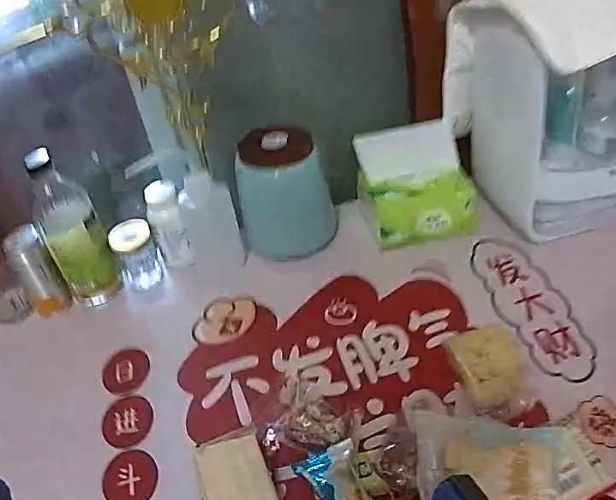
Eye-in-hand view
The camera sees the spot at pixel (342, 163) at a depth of 72.0 centimetres.
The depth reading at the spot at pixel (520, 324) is 51.5 centimetres.
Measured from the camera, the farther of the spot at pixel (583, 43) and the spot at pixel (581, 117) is the spot at pixel (581, 117).
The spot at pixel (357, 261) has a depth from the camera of 61.7 centimetres.
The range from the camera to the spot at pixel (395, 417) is 44.7 centimetres.
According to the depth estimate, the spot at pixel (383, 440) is 43.0 centimetres from the camera.
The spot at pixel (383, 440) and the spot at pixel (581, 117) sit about 41.2 centimetres from each other.
